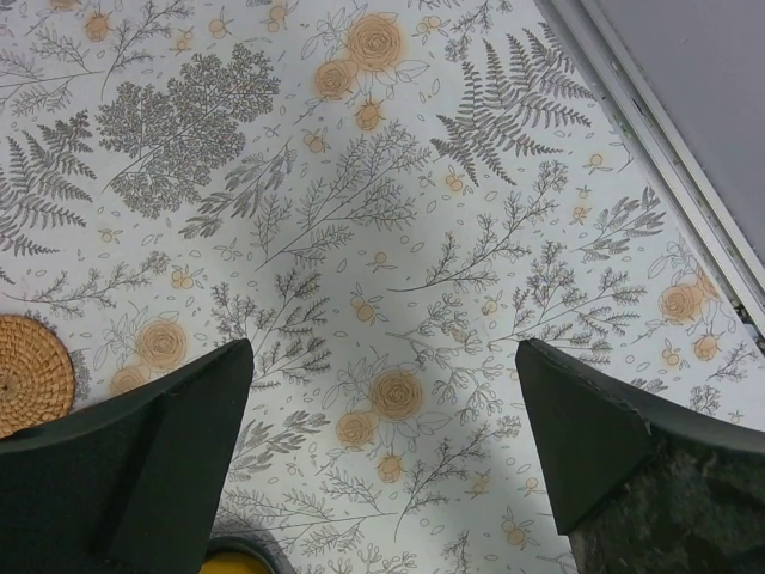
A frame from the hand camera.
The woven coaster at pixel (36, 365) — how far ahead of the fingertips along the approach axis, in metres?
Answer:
around 0.100 metres
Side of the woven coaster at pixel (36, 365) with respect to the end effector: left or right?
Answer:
left
